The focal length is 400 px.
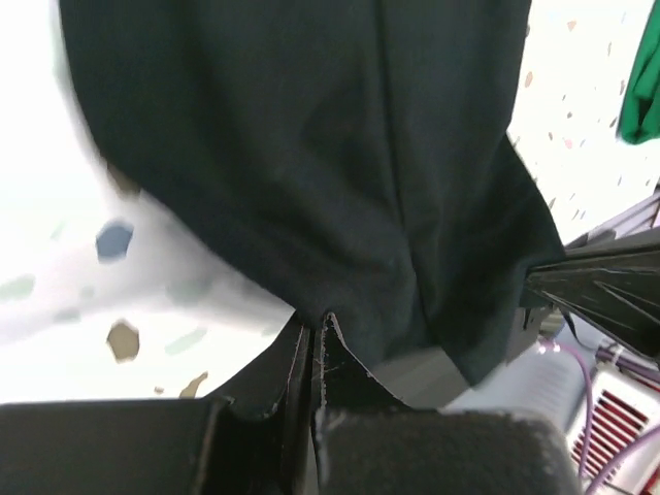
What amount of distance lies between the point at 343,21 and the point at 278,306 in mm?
140

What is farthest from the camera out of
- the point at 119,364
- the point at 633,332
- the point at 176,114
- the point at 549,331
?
the point at 549,331

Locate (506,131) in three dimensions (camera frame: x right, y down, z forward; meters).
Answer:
(0.114, -0.080, 0.267)

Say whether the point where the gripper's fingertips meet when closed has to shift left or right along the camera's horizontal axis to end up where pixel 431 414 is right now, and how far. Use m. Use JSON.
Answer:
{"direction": "right", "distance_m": 0.016}

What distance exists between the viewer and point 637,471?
613 millimetres

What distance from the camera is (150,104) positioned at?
13.8cm

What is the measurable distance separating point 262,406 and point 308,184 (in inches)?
5.15

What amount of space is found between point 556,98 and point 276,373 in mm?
334

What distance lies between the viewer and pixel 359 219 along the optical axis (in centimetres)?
21.4

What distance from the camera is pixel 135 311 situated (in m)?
0.167

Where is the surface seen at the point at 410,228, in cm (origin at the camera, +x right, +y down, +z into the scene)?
(4.6, -1.4, 25.0)

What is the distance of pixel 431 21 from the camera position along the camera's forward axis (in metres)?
0.201

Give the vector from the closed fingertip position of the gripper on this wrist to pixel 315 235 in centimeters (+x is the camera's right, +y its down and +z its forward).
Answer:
(-0.2, -3.2, 5.0)

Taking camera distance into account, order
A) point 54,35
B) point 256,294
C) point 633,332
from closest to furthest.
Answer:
1. point 54,35
2. point 256,294
3. point 633,332

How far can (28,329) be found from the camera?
0.472 feet

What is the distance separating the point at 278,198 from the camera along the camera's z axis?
177 mm

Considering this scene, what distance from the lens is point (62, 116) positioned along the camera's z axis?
0.417 ft

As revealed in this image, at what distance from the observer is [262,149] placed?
162 mm

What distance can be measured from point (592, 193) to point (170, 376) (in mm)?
463

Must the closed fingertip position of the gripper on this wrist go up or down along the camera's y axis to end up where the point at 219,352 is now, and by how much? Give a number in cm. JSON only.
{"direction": "down", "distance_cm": 2.7}

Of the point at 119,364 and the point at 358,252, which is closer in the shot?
the point at 119,364

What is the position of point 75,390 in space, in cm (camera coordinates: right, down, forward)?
(-10.7, 5.7, 16.3)

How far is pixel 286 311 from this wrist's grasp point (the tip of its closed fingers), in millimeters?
76

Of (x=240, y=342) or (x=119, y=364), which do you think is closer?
(x=119, y=364)

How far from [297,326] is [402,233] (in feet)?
0.464

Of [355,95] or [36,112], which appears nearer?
[36,112]

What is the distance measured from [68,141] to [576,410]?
36.94 inches
